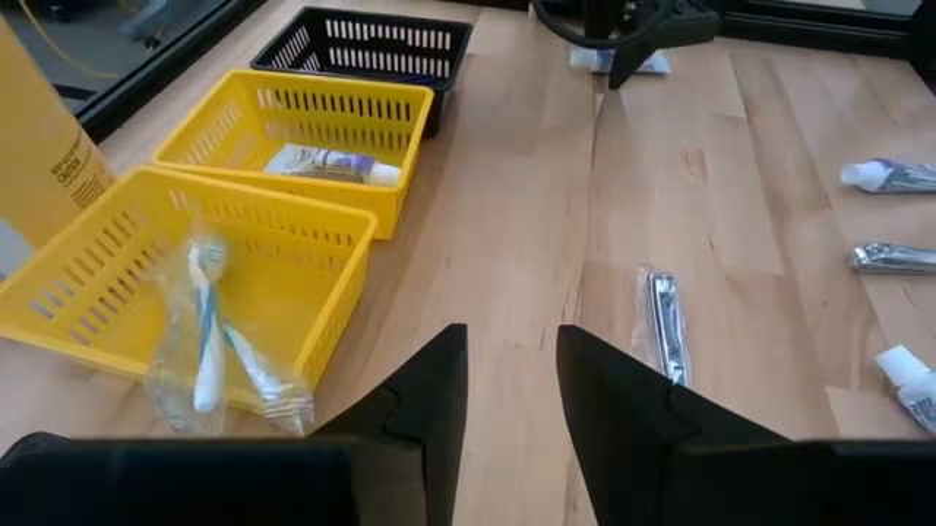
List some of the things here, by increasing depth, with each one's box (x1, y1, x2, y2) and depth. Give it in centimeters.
1. wrapped toothbrush: [145, 231, 313, 435]; 19.2 cm
2. wrapped toothbrush: [630, 264, 690, 387]; 27.9 cm
3. yellow plastic basket: [0, 168, 377, 387]; 29.2 cm
4. yellow container: [154, 70, 433, 240]; 34.6 cm
5. toothpaste tube: [265, 143, 399, 187]; 34.7 cm
6. toothpaste tube: [841, 158, 936, 193]; 35.7 cm
7. black plastic basket: [252, 7, 472, 137]; 43.1 cm

